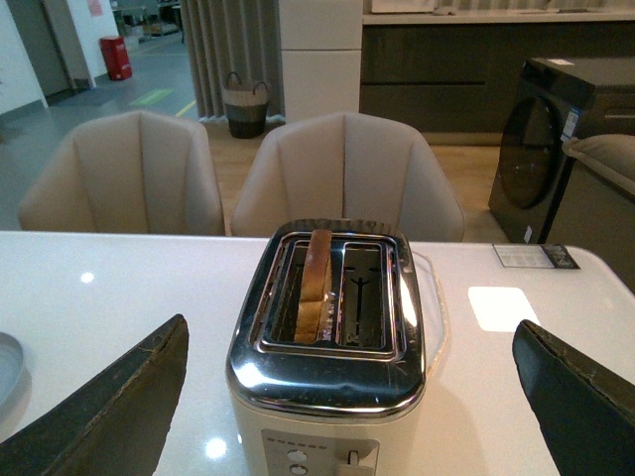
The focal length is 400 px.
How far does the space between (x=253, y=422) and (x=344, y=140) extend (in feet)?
2.425

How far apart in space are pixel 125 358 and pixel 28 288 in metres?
0.739

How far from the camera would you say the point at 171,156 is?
0.937 m

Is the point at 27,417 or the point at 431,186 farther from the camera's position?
the point at 431,186

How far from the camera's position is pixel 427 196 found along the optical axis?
2.828ft

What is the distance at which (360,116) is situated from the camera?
0.919m

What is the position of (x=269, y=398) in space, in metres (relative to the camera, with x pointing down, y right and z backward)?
(0.108, -0.034, -0.274)

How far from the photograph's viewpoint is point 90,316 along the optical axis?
0.604 m

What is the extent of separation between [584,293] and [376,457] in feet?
1.763

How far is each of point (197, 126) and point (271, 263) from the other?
0.657 m

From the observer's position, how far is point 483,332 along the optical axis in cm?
57.1

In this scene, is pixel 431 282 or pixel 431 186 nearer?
pixel 431 282

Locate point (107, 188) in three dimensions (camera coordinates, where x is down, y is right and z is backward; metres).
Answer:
(-0.134, -0.523, -0.978)

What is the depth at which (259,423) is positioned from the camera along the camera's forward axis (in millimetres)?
283

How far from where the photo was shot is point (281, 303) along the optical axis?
0.353m

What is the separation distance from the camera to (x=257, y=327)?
0.325 metres

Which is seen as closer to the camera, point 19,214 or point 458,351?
point 458,351

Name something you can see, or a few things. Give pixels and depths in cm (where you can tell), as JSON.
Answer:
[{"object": "toaster", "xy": [332, 367], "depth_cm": 29.0}, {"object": "washing machine", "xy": [541, 149]}, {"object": "bread", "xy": [316, 283], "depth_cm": 33.1}]
